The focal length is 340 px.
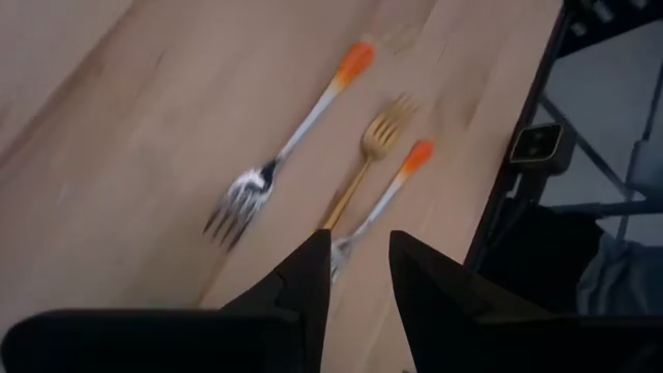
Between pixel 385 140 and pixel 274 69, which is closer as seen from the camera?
pixel 274 69

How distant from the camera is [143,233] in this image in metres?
0.208

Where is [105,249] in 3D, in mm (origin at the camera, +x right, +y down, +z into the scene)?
(-137, 36, 199)

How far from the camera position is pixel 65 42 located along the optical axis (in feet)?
0.642

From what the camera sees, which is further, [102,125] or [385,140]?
[385,140]

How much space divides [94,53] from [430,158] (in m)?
0.266

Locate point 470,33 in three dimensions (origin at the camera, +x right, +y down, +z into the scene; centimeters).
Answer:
(14.2, -16.2, 34.5)

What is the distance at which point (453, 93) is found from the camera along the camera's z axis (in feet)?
1.082

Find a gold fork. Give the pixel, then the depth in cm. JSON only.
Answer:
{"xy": [365, 161], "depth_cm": 28.1}

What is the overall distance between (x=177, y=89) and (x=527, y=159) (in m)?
0.315

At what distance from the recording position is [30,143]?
7.33 inches

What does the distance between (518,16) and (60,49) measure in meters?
0.432

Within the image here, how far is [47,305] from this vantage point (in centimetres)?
18.6

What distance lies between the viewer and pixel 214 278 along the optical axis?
225mm

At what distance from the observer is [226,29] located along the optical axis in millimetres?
237

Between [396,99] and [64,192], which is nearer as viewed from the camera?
[64,192]

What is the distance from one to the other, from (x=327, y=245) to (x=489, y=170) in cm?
30.3

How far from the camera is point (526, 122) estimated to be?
14.70 inches
